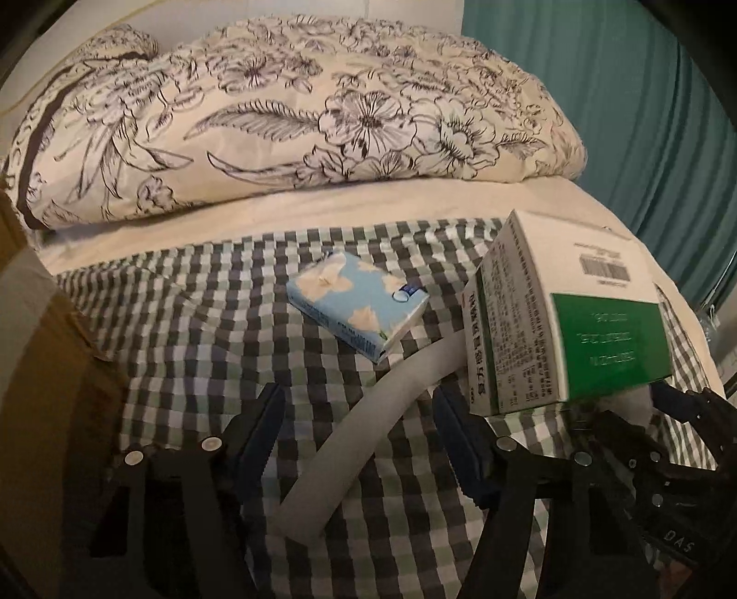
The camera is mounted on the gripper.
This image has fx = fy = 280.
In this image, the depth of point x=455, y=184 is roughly 31.5 cm.
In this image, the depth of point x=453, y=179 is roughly 32.3 cm.
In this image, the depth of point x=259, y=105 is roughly 21.2 cm.
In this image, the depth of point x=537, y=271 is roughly 8.4 cm.
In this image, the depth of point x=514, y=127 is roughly 29.4 cm.
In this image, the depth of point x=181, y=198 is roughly 24.1 cm.
